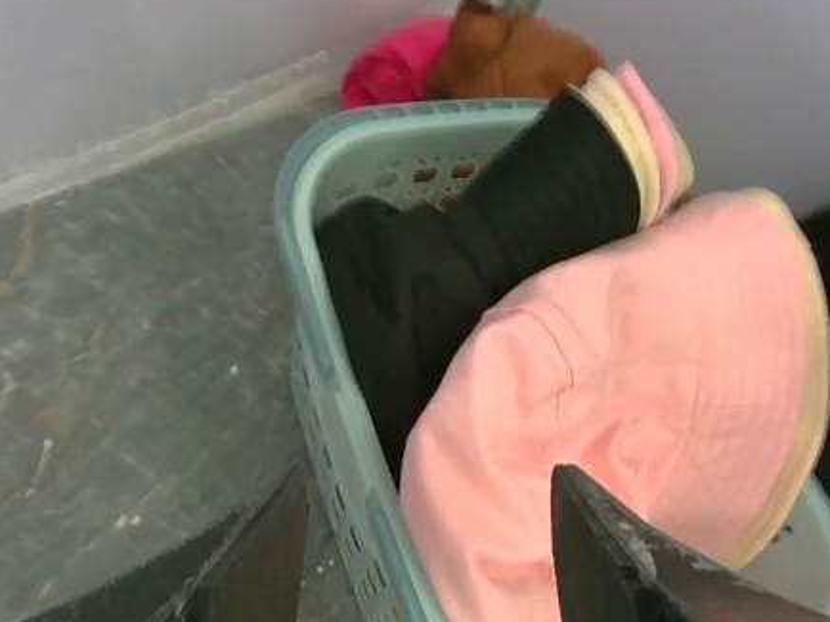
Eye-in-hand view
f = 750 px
gripper approach offset of the basket located at <412, 154>	225 mm.
gripper approach offset of the pink hat located at <658, 364>	123 mm.
the pink hat located at <658, 364> sideways correction	Right 95 mm.
